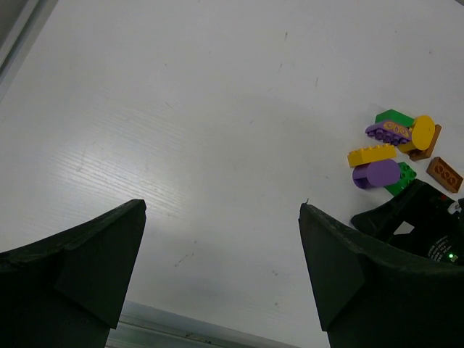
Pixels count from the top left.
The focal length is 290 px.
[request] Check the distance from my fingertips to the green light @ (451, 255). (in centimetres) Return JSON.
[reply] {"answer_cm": 27.3}
